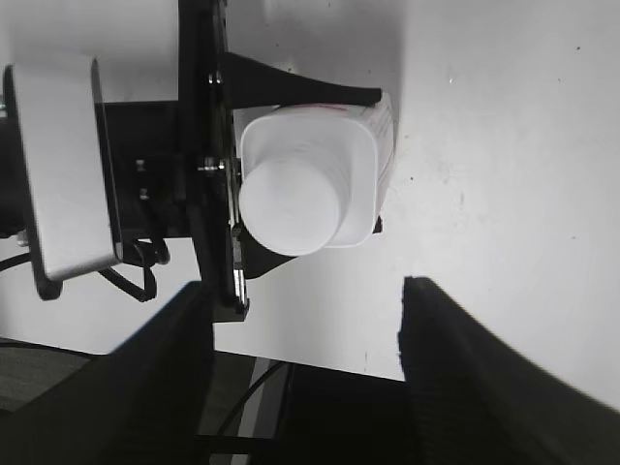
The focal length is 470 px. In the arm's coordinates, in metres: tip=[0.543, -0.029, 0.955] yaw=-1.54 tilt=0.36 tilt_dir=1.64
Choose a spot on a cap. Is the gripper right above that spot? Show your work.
Cap: pixel (289, 205)
Going straight down, the gripper lands at: (373, 201)
Offset right in the image: about -0.025 m
Offset up in the image: about 0.007 m
Image right, in the arm's axes = (cos(yaw), sin(yaw)) = (cos(-1.54), sin(-1.54)) = (0.031, -1.000)
Image up, in the arm's axes = (-sin(yaw), cos(yaw)) = (1.000, 0.031)
Move = offset right * image right + offset up * image up = -0.025 * (0.031, -1.000) + 0.007 * (1.000, 0.031) = (0.006, 0.025) m
New position = tip + move = (0.543, -0.029) + (0.006, 0.025) = (0.549, -0.004) m
Distance to move = sqrt(0.006^2 + 0.025^2) = 0.026 m
Lined up (within 0.02 m)? 0.026 >= 0.02, so no
